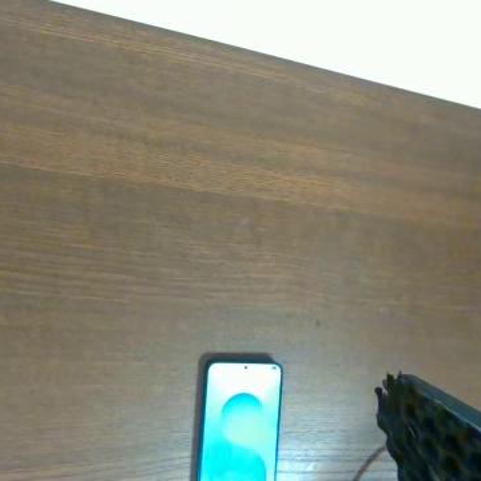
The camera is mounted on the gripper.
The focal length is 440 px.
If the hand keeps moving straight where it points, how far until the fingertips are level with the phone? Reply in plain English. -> The gripper's remaining advance to be level with the phone is 21.5 centimetres.
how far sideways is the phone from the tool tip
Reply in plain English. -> For the fingers to line up with the phone, the hand should shift 4.6 centimetres right.
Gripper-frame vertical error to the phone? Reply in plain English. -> In the gripper frame, the vertical correction needed to align with the phone is 23.7 centimetres down.
